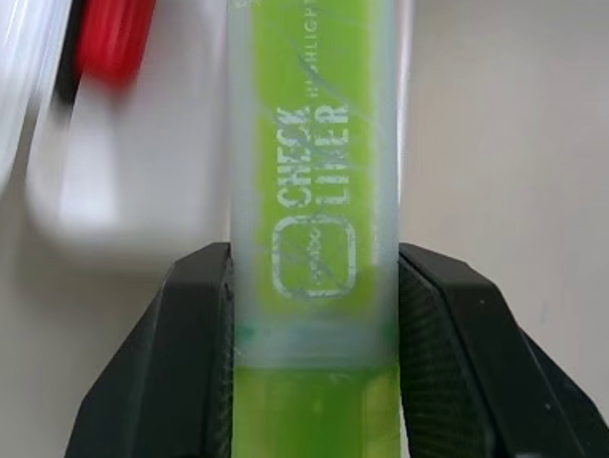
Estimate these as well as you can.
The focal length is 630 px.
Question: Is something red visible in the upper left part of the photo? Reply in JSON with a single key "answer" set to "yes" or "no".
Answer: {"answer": "yes"}

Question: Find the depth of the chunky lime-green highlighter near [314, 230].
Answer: The camera is 85 millimeters from the chunky lime-green highlighter near [314, 230].

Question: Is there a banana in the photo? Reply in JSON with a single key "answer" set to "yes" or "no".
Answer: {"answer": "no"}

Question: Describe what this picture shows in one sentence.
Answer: A lime-green highlighter is held between two black gripper fingers above a pale surface, with blurry white containers and a red-and-black object in the background.

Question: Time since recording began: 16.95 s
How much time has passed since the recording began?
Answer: 16.95 seconds

